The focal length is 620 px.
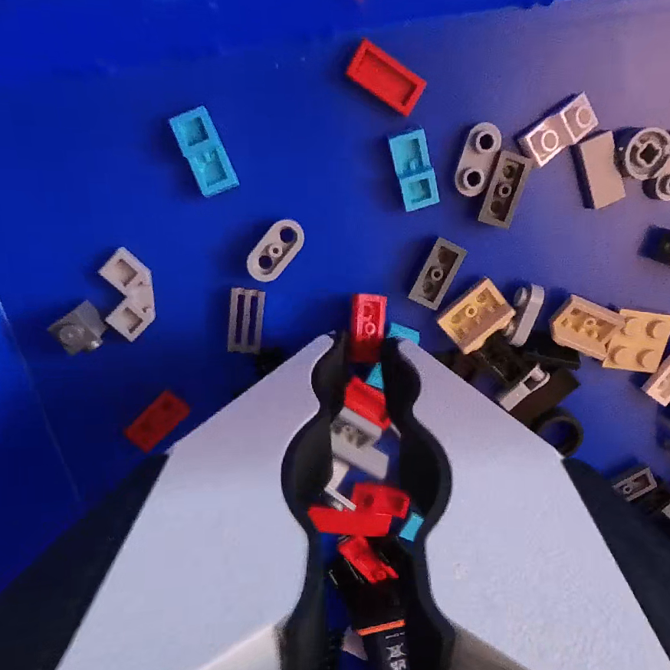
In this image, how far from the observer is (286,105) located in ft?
0.465

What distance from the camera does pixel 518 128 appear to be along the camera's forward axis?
0.145 meters

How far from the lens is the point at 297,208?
0.148 m

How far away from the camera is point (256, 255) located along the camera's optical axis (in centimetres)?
14.5

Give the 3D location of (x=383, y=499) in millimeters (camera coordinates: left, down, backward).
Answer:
(-15, 47, -169)

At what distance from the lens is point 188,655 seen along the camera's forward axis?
0.064 meters

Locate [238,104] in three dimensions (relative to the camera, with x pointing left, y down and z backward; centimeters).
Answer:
(2.0, -4.8, -14.1)

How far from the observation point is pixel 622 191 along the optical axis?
0.146 meters

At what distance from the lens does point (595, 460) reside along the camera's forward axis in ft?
0.565

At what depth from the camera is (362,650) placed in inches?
7.25

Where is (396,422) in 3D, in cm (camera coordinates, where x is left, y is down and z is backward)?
(-1.4, 1.9, -12.9)

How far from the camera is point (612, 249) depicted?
0.506 ft
